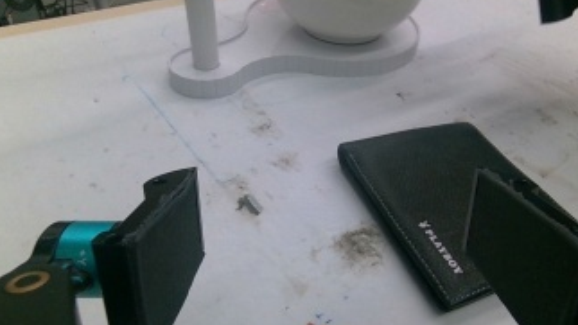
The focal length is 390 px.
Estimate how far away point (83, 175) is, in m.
0.24
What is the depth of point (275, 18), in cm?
37.7
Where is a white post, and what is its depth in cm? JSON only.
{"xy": [203, 40], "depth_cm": 28.8}
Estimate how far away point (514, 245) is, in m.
0.09
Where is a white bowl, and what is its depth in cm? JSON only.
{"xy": [345, 6], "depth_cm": 29.8}
